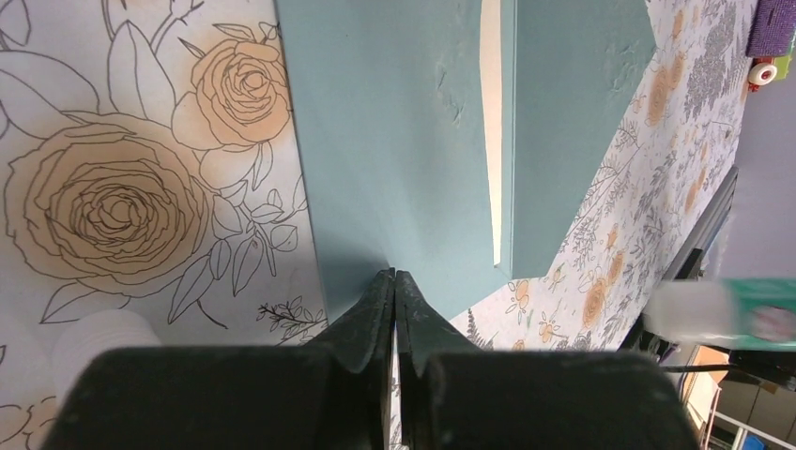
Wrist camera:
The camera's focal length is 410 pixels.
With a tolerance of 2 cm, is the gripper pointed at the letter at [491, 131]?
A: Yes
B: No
B
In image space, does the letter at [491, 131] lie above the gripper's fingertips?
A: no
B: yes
B
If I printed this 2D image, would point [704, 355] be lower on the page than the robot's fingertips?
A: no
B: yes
B
